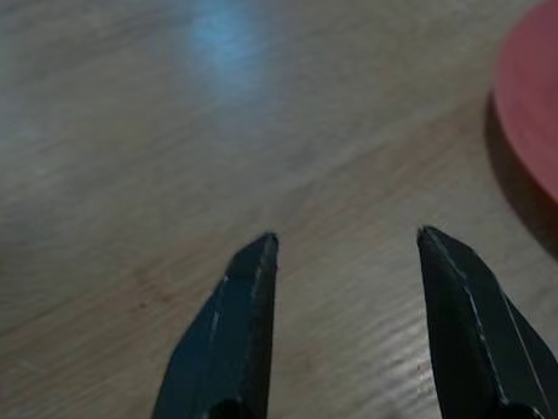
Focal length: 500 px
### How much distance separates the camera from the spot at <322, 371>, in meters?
Looks like 0.155 meters.

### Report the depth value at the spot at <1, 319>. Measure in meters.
It's about 0.186 meters away.

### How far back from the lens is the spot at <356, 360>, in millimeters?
That's 155 millimeters.

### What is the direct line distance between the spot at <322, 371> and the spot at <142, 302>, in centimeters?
Straight line: 7.0 centimeters.

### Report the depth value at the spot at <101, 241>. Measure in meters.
The spot at <101, 241> sits about 0.201 meters away.

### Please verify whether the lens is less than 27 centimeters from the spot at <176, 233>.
Yes

